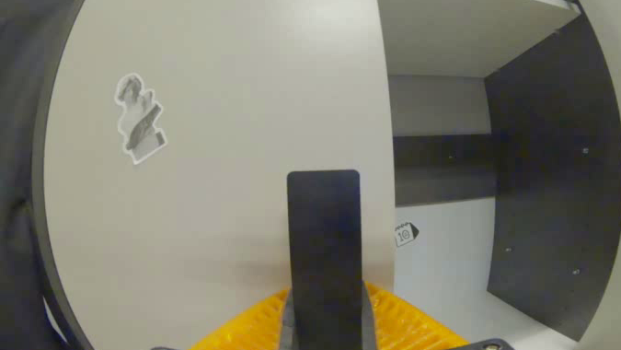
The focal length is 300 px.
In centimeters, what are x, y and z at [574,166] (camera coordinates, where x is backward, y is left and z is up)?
(-23.9, -30.3, -0.1)

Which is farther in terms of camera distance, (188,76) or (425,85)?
(425,85)

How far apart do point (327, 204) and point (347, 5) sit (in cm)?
13.1

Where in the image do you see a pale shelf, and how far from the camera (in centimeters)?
(462, 20), 24.7 centimeters

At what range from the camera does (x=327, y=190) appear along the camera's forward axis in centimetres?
11.0

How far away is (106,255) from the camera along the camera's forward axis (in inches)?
6.13

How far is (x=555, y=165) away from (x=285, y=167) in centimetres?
34.5

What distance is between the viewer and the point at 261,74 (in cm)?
14.9

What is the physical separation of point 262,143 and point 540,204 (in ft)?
1.255

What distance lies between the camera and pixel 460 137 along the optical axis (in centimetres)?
44.6

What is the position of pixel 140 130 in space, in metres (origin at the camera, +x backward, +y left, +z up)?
(-0.154, 0.102, 0.027)

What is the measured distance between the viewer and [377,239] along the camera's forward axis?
14.0 centimetres

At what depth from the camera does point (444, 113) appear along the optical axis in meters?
0.447

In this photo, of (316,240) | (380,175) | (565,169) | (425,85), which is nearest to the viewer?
(316,240)

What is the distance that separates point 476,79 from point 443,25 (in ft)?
0.751

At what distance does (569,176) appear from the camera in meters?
0.249

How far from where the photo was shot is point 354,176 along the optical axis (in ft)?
0.358

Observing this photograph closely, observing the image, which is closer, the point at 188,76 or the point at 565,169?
the point at 188,76
